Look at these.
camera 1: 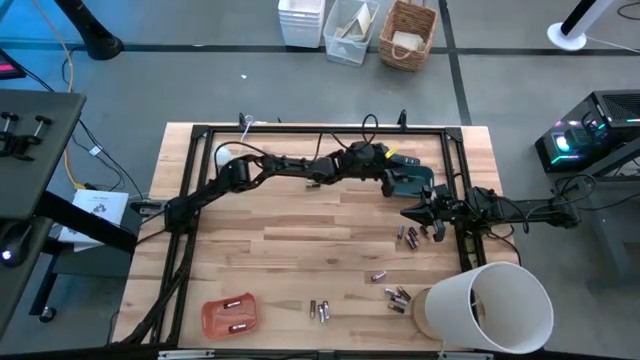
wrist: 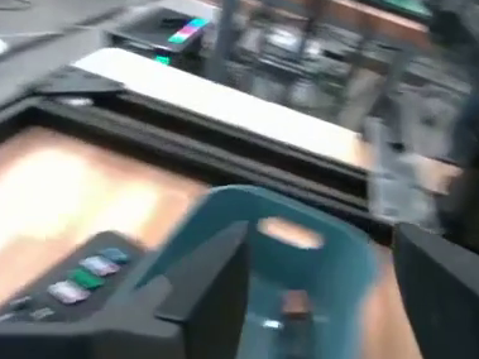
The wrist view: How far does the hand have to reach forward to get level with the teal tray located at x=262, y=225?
12 cm or so.
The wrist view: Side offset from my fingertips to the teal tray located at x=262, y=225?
I'd say 3 cm left.
